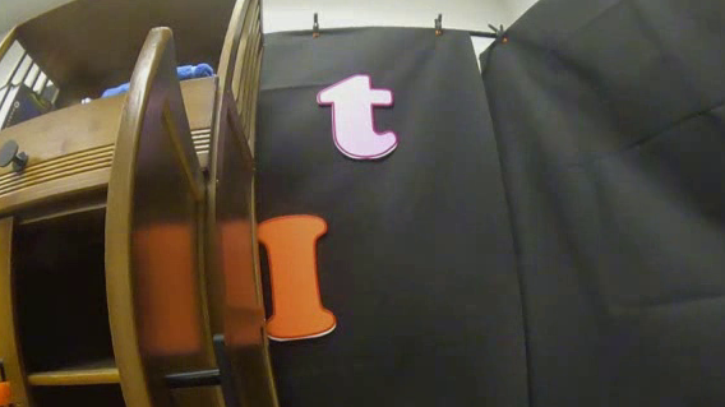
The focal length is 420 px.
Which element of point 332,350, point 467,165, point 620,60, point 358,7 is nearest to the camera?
point 620,60

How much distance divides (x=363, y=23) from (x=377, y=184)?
766 mm

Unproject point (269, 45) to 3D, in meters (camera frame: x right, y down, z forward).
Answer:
(-0.333, -0.628, 1.295)

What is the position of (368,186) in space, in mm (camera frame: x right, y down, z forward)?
(15, -52, 1128)

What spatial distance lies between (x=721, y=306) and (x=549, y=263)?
48.6cm

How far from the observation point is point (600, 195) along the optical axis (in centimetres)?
77.7

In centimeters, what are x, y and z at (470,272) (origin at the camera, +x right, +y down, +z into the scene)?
(28.4, 20.3, 103.3)

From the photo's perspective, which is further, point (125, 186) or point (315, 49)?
point (315, 49)

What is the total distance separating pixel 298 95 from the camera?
1.220 metres

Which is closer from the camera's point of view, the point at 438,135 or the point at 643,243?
the point at 643,243

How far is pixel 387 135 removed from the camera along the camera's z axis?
1.187 metres

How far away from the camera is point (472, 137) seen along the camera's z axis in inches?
46.72

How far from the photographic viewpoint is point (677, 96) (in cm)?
58.5

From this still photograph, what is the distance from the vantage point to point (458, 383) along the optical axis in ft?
3.059

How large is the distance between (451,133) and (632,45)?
0.606m

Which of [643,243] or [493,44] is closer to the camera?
[643,243]

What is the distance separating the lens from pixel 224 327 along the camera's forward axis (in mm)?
430

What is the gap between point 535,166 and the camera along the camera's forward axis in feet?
3.411

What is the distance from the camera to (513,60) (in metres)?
1.223

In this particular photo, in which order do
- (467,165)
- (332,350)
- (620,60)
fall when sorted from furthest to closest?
1. (467,165)
2. (332,350)
3. (620,60)

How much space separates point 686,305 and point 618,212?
0.269 meters

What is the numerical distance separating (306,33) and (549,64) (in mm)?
810

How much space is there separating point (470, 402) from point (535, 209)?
1.998ft
